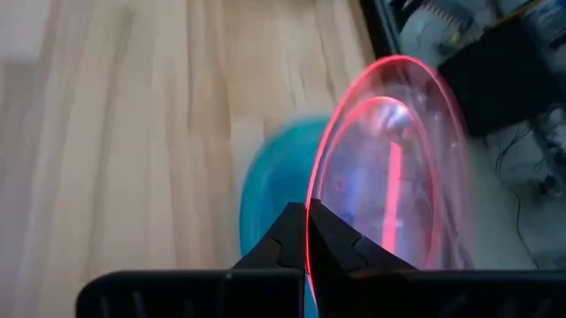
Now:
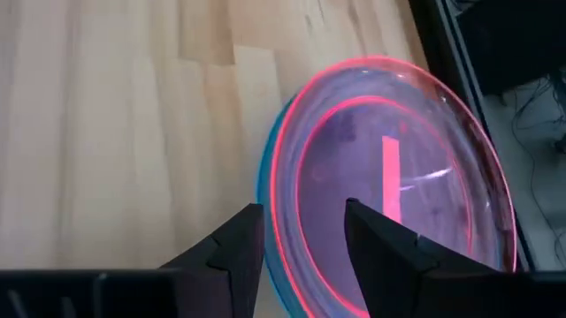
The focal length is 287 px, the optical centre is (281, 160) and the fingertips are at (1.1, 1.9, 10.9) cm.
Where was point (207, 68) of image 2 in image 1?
[208, 139]
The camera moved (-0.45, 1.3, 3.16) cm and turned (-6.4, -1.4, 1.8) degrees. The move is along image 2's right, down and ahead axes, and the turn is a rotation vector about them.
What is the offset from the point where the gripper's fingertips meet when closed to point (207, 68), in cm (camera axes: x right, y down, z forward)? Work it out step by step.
In image 1: (208, 139)
Lens distortion: small
With the camera's turn undone = (208, 139) rotated by (6.4, 1.4, -1.8) degrees = (213, 109)
Disparity in y = 109 - 68 = 41 px
Pixels from centre = 109 - 160 = -51 px
Depth = (focal length * move down - pixels from centre * move ahead) / disparity = (287 * 1.3 - (-51) * 3.16) / 41 = (373.1 - (-161.16)) / 41 = 534.26 / 41 = 13.0 cm
Right of the camera = (x - centre x) * depth / focal length = (207 - 281) * 13.0 / 287 = -3.4 cm
Down from the camera = (y - centre y) * depth / focal length = (68 - 160) * 13.0 / 287 = -4.2 cm
From the fingertips = (right, down, depth) - fingertips = (-3.4, -4.2, 13.0) - (1.1, 1.9, 10.9) = (-4.5, -6.1, 2.1) cm
Would the fingertips close on that exact spot? no
